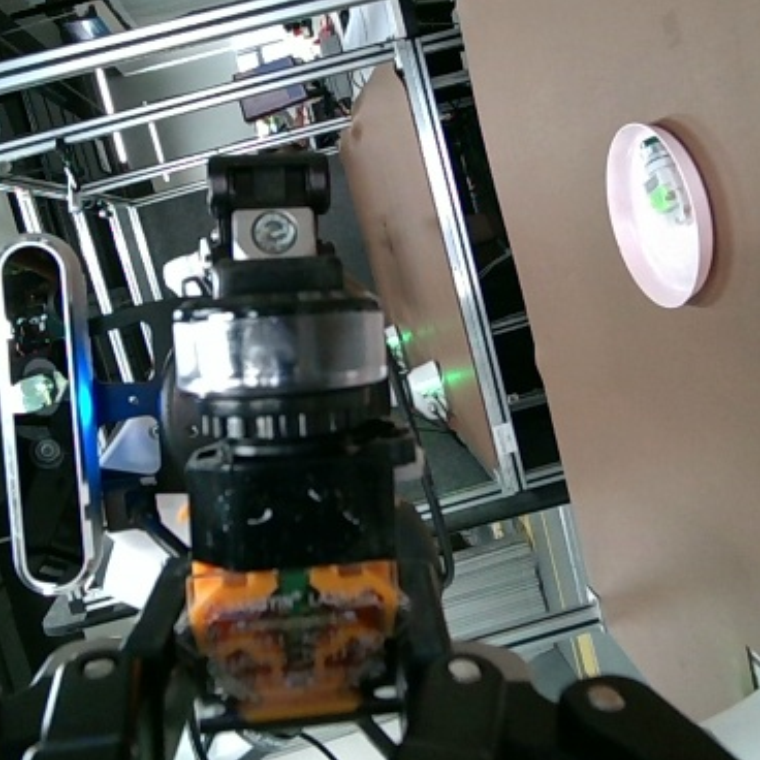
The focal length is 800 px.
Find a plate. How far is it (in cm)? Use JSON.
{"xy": [657, 201], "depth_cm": 75.9}
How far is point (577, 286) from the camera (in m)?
1.102
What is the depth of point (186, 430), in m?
0.324
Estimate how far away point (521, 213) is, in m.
1.283
